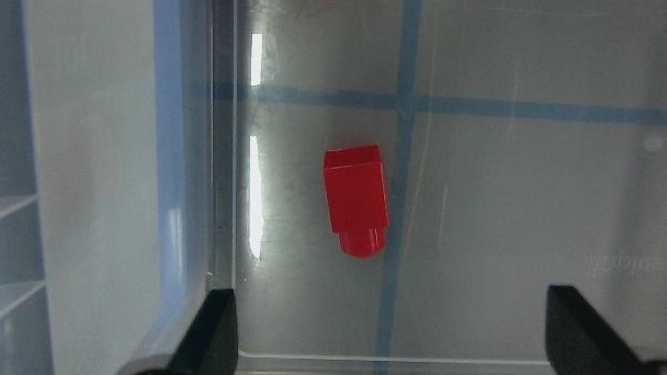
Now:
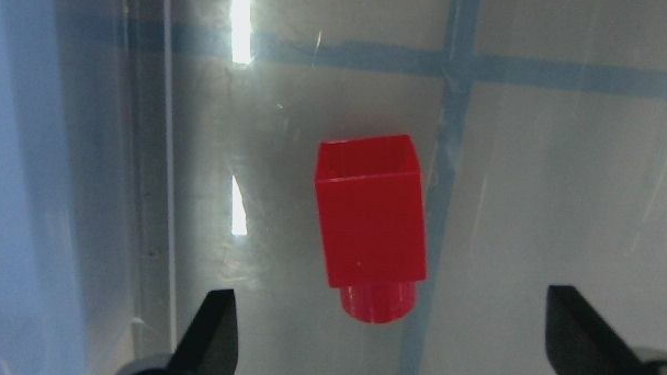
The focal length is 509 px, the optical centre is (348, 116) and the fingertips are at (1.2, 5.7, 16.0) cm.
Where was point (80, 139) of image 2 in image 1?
[190, 152]
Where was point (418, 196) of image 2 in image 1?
[380, 175]
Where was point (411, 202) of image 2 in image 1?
[377, 180]
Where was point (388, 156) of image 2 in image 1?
[364, 155]
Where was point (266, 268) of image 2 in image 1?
[293, 233]
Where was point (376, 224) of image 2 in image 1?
[358, 193]
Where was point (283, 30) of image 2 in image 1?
[302, 85]
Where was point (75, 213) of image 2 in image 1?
[186, 195]
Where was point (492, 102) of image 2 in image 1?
[426, 124]
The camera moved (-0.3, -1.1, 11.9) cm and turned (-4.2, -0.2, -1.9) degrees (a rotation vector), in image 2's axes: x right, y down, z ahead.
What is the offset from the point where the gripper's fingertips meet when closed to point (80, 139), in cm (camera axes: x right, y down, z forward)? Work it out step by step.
In image 1: (190, 152)
Lens distortion: small
Corrected for the turn = (190, 152) rotated by (4.2, 0.2, 1.9) degrees = (192, 109)
Disparity in x = 192 - 80 = 112 px
Pixels from centre = 192 - 348 = -156 px
Depth = (focal length × move right - pixels from centre × move ahead) / disparity = (509 × (-0.3) - (-156) × 11.9) / 112 = (-152.7 - (-1856.4)) / 112 = 1703.7 / 112 = 15.2 cm
Right of the camera = (x - centre x) × depth / focal length = (80 - 348) × 15.2 / 509 = -8.0 cm
Down from the camera = (y - centre y) × depth / focal length = (139 - 116) × 15.2 / 509 = 0.7 cm
From the fingertips = (right, down, depth) - fingertips = (-8.0, 0.7, 15.2) - (1.2, 5.7, 16.0) = (-9.2, -5.0, -0.8) cm
If I closed now, would that point be between the fingertips? no
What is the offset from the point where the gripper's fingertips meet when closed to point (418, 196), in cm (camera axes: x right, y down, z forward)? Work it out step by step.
In image 1: (380, 175)
Lens distortion: small
Corrected for the turn = (380, 175) rotated by (4.2, 0.2, 1.9) degrees = (380, 139)
Disparity in y = 139 - 196 = -57 px
Pixels from centre = 139 - 116 = 23 px
Depth = (focal length × move down - pixels from centre × move ahead) / disparity = (509 × (-1.1) - 23 × 11.9) / (-57) = (-559.9 - 273.7) / (-57) = -833.6 / (-57) = 14.6 cm
Right of the camera = (x - centre x) × depth / focal length = (418 - 348) × 14.6 / 509 = 2.0 cm
Down from the camera = (y - centre y) × depth / focal length = (196 - 116) × 14.6 / 509 = 2.3 cm
From the fingertips = (right, down, depth) - fingertips = (2.0, 2.3, 14.6) - (1.2, 5.7, 16.0) = (0.8, -3.4, -1.4) cm
If I closed now, would that point be between the fingertips? no
